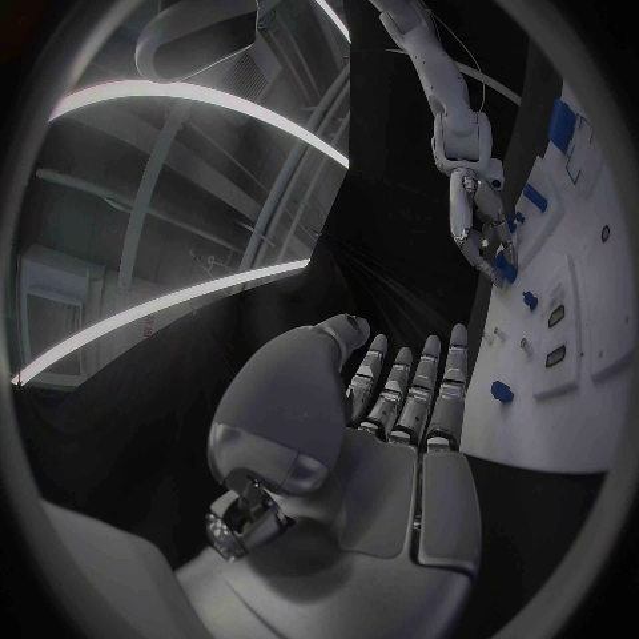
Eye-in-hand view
Prompt: What distance separates the spot at (322, 284) from the camera?
Response: 1.47 m

Prompt: Need to know the nearer one: the spot at (197, 266) or the spot at (248, 294).
Response: The spot at (248, 294)

Prompt: Who is nearer to the camera, the spot at (229, 232) or the spot at (405, 224)?
Response: The spot at (405, 224)

Prompt: Could you figure out which of the spot at (418, 205) and the spot at (172, 185) is farther away?
Response: The spot at (172, 185)

Prompt: From the spot at (322, 284), how far is the spot at (405, 224)?
Response: 0.79 m

